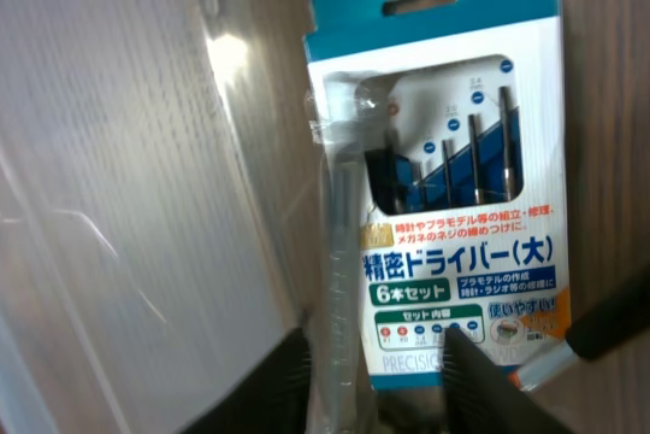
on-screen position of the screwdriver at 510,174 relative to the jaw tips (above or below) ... Above.
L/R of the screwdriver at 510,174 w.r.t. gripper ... Right.
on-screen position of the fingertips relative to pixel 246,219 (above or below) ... Below.
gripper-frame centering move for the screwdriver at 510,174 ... 0.045m to the right, 0.030m up.
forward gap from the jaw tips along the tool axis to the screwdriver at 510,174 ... 0.051m.
